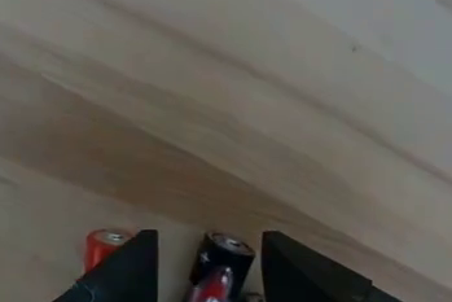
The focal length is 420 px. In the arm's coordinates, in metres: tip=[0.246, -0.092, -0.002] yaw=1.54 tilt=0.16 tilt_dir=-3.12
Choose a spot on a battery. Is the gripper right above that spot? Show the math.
Battery: at (224, 258)
Where the gripper would land: (206, 237)
Gap right in the picture ≈ 0.004 m
Gap up in the picture ≈ -0.005 m
Picture right, in the arm's axes = (cos(yaw), sin(yaw)) = (cos(1.54), sin(1.54)) = (0.031, 1.000)
Picture up, in the arm's axes = (-sin(yaw), cos(yaw)) = (-1.000, 0.031)
Move = gap right * picture right + gap up * picture up = 0.004 * (0.031, 1.000) + (-0.005) * (-1.000, 0.031) = (0.005, 0.004) m
Goal = tip + move = (0.246, -0.092) + (0.005, 0.004) = (0.251, -0.088) m
Distance to move = sqrt(0.005^2 + 0.004^2) = 0.006 m
Lined up (within 0.02 m)? 0.006 < 0.02, so yes
